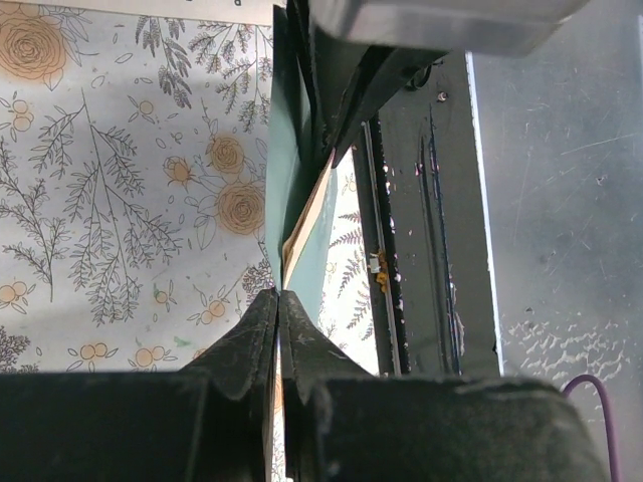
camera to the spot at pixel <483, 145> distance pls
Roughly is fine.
About 46 cm
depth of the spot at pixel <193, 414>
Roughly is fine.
About 3 cm
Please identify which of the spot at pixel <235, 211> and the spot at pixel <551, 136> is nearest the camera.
The spot at pixel <235, 211>
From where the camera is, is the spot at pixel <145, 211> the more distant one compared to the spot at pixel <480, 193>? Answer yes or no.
No
